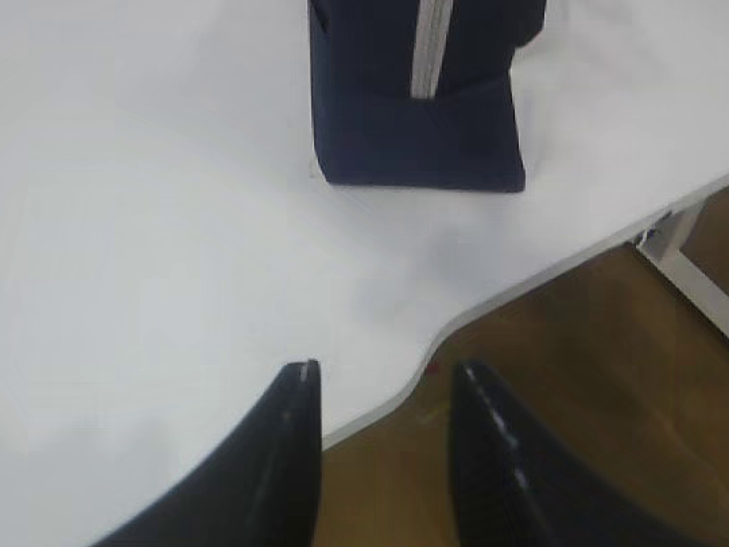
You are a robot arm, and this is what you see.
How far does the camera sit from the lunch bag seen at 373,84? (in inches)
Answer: In camera coordinates, the lunch bag seen at 373,84 has a depth of 14.9 inches.
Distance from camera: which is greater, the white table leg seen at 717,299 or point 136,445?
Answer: Between the white table leg seen at 717,299 and point 136,445, the object deeper in the scene is the white table leg seen at 717,299.
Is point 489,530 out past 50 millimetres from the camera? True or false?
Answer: True.
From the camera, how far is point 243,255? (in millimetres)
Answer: Point 243,255 has a depth from the camera of 429 millimetres.
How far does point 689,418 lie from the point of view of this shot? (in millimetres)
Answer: Measured from the camera, point 689,418 is 1046 millimetres away.
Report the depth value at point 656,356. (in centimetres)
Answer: The depth of point 656,356 is 110.6 centimetres.
